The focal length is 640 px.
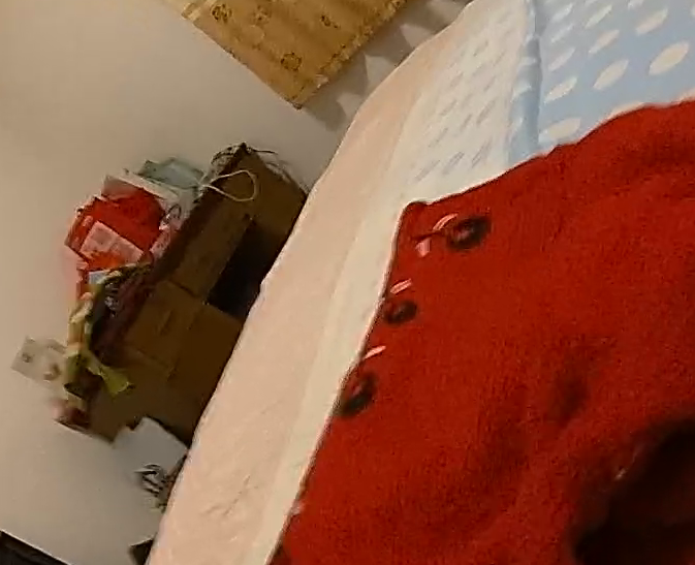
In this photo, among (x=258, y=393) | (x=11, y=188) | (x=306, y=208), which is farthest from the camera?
(x=11, y=188)

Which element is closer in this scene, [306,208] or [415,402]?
[415,402]

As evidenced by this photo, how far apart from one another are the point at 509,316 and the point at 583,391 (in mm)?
59

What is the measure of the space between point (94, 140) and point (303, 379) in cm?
276.5

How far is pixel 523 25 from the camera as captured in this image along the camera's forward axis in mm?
702

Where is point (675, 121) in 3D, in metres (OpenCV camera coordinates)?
(0.109, -0.062, 0.196)

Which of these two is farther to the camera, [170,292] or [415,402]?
[170,292]

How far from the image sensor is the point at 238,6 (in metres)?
2.279

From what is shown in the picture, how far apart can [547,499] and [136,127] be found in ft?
9.847

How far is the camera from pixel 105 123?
2818mm

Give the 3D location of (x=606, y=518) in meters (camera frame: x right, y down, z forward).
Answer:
(0.055, 0.049, 0.119)

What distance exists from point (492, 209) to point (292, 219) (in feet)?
7.769

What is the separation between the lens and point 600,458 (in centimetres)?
11.3

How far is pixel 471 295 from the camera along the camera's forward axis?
0.774 feet

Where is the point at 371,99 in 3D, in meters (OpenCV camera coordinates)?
(0.042, -0.424, 1.421)

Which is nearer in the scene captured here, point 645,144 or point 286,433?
point 645,144

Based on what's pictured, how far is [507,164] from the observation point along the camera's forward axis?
44.2 centimetres

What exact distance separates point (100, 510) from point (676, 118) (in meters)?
2.321

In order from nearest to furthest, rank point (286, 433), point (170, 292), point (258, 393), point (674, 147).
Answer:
point (674, 147) → point (286, 433) → point (258, 393) → point (170, 292)

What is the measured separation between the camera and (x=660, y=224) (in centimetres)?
16.2

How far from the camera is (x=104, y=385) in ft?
6.462

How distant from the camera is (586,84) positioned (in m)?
0.433

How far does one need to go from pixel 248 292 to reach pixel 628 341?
239.6 cm
